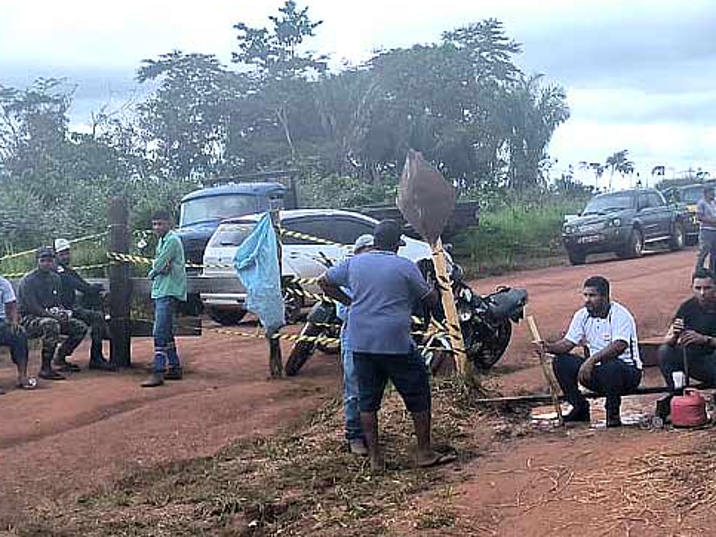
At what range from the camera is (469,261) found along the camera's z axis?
22.5 m

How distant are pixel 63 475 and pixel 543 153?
31.8 m

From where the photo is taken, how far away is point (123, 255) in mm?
11919

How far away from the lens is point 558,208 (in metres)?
29.0

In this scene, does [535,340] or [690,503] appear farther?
[535,340]

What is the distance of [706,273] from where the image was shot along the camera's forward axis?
8.17m

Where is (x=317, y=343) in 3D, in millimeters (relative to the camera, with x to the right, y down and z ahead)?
(-396, 756, 10938)

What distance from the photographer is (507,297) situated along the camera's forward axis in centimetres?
1089

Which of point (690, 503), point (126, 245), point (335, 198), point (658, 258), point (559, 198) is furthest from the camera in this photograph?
point (559, 198)

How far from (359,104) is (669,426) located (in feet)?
93.5

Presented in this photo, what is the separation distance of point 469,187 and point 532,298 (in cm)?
1998

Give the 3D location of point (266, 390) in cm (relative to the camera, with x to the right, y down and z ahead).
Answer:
(-86, 116, 1031)

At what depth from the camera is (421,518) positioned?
6253mm

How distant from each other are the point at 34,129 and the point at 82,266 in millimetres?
14736

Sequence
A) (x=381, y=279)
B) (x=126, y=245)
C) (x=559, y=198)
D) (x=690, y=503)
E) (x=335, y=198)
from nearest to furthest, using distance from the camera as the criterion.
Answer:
(x=690, y=503) < (x=381, y=279) < (x=126, y=245) < (x=335, y=198) < (x=559, y=198)

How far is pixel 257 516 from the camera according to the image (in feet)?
21.6

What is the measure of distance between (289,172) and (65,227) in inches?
211

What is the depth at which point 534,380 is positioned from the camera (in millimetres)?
10225

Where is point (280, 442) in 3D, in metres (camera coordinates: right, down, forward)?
(-0.59, 1.34, 8.38)

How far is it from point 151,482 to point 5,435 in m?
1.97

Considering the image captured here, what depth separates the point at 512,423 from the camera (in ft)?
27.9

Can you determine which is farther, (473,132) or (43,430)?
(473,132)

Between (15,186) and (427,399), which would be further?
(15,186)
